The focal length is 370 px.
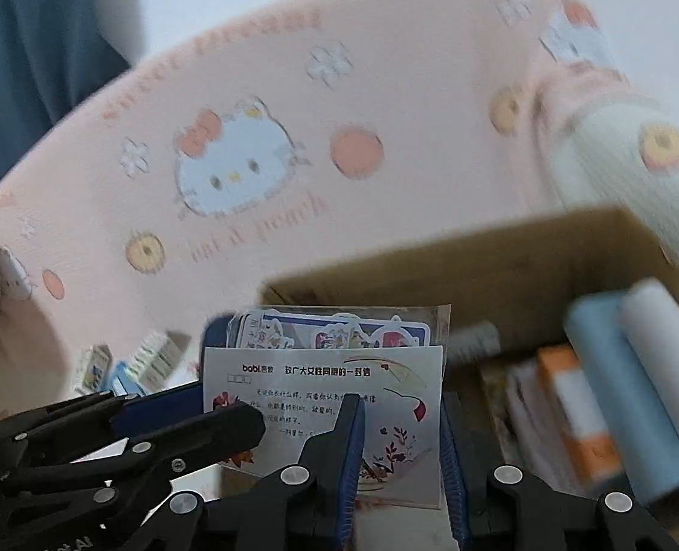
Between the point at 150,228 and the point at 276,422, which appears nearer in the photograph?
the point at 276,422

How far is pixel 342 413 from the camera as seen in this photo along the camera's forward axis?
0.11m

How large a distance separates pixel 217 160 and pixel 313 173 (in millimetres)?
145

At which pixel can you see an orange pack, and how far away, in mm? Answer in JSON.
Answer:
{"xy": [582, 413], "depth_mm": 192}

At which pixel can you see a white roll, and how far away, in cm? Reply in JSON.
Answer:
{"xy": [678, 352], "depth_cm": 13.5}

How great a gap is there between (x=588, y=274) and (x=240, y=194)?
45.3 centimetres

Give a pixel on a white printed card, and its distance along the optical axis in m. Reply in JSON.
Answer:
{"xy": [322, 382], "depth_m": 0.126}

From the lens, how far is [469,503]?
6.6 centimetres

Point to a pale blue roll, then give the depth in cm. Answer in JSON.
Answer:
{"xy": [636, 401], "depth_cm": 15.9}

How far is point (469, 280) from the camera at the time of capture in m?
0.28

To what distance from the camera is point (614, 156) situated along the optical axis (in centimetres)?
24.0

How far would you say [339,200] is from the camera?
0.52 metres

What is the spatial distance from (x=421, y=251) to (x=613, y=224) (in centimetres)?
15.6

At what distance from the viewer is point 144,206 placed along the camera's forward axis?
49.1cm

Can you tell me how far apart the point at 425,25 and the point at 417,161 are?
0.19 m

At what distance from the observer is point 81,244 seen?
465 mm

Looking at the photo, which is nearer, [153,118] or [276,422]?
[276,422]

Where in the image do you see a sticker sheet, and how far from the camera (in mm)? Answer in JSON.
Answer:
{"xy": [334, 331], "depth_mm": 139}

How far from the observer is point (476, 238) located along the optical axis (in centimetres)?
26.1

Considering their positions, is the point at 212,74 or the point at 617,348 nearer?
the point at 617,348

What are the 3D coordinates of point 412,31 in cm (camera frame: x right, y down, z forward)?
(8.1, -31.5, 39.7)

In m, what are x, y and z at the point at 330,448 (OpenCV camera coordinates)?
(-0.003, 0.045, 0.090)

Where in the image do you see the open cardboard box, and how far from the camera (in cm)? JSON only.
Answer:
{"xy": [455, 250], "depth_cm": 26.8}
